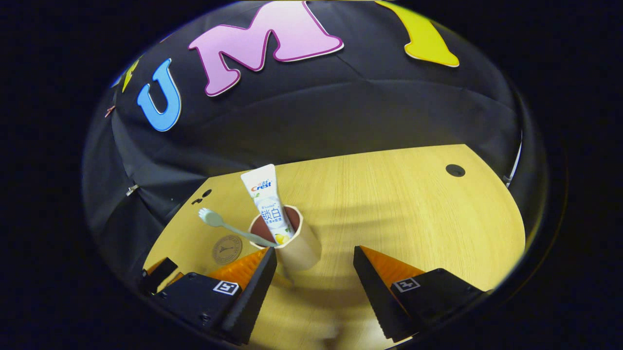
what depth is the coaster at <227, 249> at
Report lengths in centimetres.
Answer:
26.9 centimetres
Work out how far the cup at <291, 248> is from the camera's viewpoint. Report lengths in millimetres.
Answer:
163 millimetres
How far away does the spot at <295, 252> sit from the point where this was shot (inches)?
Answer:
6.6 inches
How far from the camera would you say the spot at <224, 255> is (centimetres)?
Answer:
25.5 centimetres
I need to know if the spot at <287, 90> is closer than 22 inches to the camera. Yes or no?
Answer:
yes
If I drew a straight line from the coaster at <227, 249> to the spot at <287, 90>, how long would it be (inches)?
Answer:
16.6 inches
